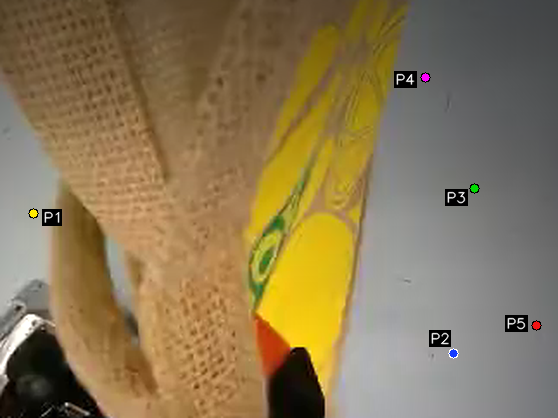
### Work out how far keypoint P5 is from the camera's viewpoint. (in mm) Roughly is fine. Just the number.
678

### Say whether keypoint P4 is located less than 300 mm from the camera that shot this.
no

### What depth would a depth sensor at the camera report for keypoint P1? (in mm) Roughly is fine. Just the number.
585

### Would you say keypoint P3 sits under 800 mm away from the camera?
yes

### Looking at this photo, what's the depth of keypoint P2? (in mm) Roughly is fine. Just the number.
690

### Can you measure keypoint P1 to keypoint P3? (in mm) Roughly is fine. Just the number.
627

